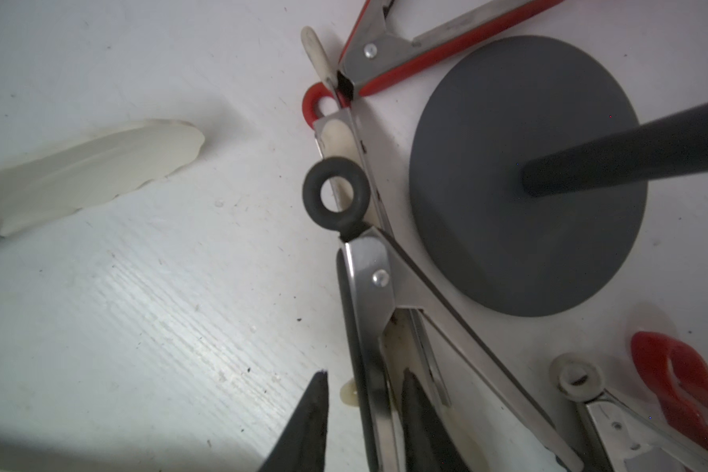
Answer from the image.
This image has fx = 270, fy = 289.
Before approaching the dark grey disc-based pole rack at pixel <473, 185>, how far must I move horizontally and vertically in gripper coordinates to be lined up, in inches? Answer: right: 2.3, then up: 1.9
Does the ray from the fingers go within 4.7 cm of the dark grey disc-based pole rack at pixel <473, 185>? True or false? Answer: False.
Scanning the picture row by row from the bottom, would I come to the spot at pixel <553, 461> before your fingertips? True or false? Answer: True.
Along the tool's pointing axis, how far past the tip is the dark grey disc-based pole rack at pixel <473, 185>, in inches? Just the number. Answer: 2.9
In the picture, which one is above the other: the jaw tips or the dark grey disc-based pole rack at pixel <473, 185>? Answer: The dark grey disc-based pole rack at pixel <473, 185>.
